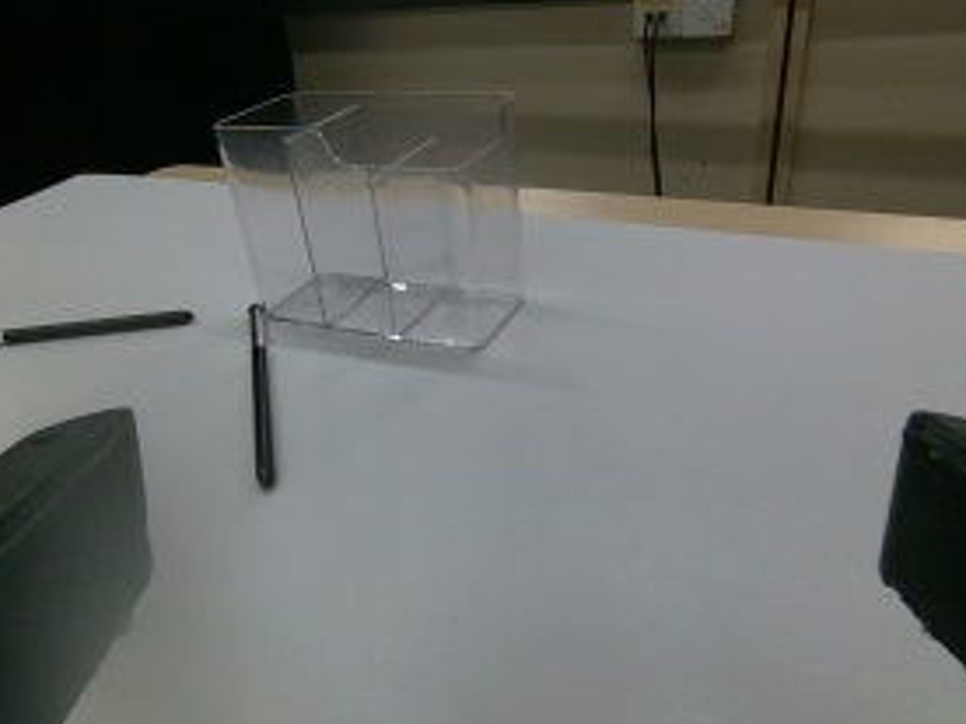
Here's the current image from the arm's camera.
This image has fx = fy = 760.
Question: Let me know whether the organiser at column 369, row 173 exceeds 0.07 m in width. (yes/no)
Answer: yes

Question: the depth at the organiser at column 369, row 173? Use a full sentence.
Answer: The organiser at column 369, row 173 appears at a camera distance of 32 cm.

